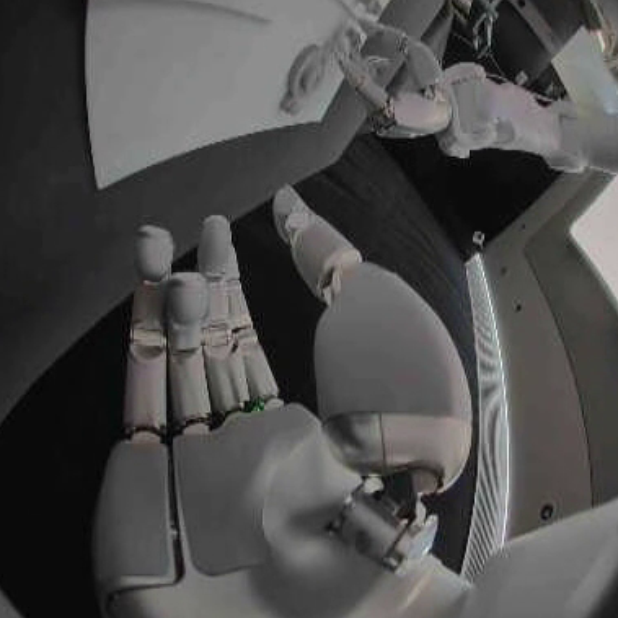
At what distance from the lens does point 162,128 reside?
125mm

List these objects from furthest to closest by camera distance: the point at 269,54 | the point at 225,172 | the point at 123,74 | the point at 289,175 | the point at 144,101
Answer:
the point at 289,175, the point at 225,172, the point at 269,54, the point at 144,101, the point at 123,74

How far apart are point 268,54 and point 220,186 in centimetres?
17.0

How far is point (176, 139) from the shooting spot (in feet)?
0.48

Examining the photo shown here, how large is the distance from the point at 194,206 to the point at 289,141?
0.21 metres

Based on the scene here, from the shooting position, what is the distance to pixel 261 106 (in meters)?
0.21

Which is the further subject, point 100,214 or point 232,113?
point 232,113

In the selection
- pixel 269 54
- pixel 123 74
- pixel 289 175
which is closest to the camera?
pixel 123 74

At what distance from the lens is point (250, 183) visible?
352 millimetres

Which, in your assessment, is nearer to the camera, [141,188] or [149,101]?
[149,101]

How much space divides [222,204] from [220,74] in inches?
8.05

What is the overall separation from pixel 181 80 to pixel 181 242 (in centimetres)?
21.4

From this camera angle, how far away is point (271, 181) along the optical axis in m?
0.43

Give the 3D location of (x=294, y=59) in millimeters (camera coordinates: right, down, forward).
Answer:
(-10, -225, 181)

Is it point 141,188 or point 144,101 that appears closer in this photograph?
point 144,101

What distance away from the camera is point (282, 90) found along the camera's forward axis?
21.2cm

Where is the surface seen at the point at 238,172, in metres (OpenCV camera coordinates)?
(-0.106, -0.168, 0.295)

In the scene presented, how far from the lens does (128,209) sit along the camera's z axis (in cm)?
15.9

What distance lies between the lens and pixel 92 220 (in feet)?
0.41

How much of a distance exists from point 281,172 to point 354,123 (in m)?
0.37

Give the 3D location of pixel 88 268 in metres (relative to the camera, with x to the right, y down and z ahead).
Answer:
(-0.229, -0.027, 0.152)

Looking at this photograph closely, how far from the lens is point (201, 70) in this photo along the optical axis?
0.374ft

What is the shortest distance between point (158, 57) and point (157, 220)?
0.536ft
